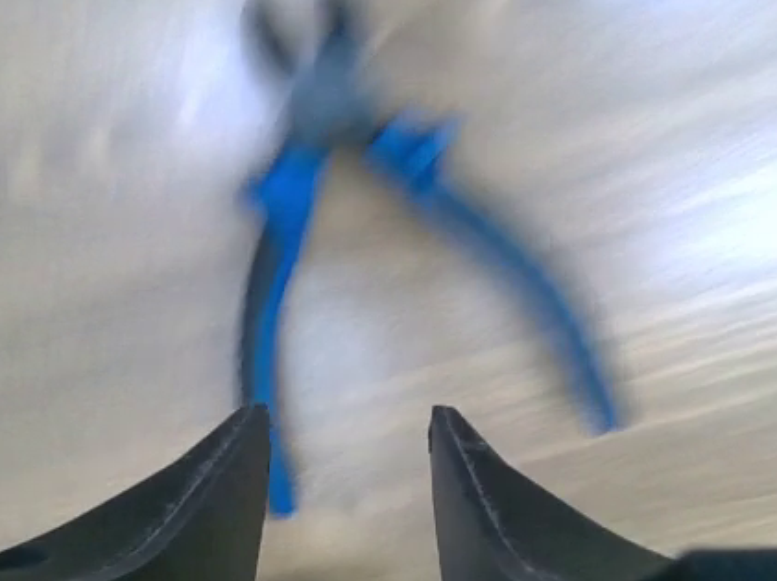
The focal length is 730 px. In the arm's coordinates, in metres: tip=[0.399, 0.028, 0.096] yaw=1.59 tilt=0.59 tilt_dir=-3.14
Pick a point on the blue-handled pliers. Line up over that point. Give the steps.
Blue-handled pliers: pixel (333, 113)
Spot straight below the gripper: (353, 323)
Offset right in the picture ≈ -0.005 m
Offset up in the picture ≈ 0.061 m
Picture right, in the arm's axes = (cos(yaw), sin(yaw)) = (cos(1.59), sin(1.59)) = (-0.019, 1.000)
Picture up, in the arm's axes = (-sin(yaw), cos(yaw)) = (-1.000, -0.019)
Move = offset right × picture right + offset up × picture up = -0.005 × (-0.019, 1.000) + 0.061 × (-1.000, -0.019) = (-0.061, -0.006) m
New position = tip + move = (0.399, 0.028) + (-0.061, -0.006) = (0.338, 0.022) m
Distance to move = √((-0.061)² + (-0.006)²) = 0.061 m
Lined up before the move (within 0.02 m)? 0.061 ≥ 0.02, so no
